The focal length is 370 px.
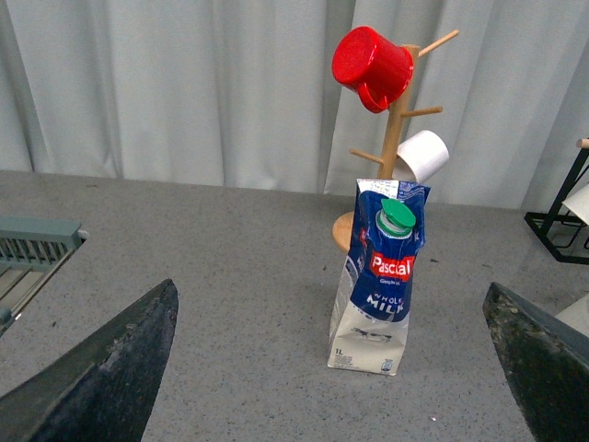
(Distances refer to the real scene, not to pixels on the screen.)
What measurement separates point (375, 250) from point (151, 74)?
0.53 m

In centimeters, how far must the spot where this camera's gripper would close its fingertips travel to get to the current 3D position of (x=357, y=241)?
25.4

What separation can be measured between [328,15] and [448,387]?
21.27 inches

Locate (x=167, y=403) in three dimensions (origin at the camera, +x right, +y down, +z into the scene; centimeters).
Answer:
(-12.3, 17.2, 35.5)

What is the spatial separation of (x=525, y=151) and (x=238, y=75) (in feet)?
1.72

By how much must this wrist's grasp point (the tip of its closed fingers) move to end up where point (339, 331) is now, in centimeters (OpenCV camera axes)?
(3.4, 8.4, 26.0)

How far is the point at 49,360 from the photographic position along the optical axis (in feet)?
1.27

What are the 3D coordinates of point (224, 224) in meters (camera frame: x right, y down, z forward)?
(-0.117, -0.005, 0.617)

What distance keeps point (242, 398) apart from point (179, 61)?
52.3 cm

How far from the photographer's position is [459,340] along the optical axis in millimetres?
441

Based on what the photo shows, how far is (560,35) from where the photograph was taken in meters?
0.55

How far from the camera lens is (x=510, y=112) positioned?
61.7 centimetres

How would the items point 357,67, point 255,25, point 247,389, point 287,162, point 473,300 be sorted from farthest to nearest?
point 287,162, point 255,25, point 473,300, point 357,67, point 247,389

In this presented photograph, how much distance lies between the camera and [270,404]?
1.184ft

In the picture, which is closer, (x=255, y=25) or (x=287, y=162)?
(x=255, y=25)

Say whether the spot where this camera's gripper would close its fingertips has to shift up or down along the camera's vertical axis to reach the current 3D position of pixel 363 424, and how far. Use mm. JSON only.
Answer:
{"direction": "down", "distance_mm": 171}

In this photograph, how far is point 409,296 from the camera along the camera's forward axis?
31.8 cm

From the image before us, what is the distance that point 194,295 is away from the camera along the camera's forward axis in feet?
1.57

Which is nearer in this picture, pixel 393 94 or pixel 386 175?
pixel 393 94

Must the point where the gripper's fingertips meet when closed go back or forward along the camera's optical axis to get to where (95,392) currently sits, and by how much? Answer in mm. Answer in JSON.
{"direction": "back", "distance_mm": 37}

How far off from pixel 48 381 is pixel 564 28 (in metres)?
0.73

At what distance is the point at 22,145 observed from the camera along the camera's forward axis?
2.330 feet

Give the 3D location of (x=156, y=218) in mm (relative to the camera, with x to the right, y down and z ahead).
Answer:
(-231, -14, 619)

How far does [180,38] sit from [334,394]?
56.4cm

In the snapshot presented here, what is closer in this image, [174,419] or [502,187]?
[174,419]

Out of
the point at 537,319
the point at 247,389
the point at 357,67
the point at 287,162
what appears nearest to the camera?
the point at 537,319

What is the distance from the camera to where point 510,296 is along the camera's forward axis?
0.296ft
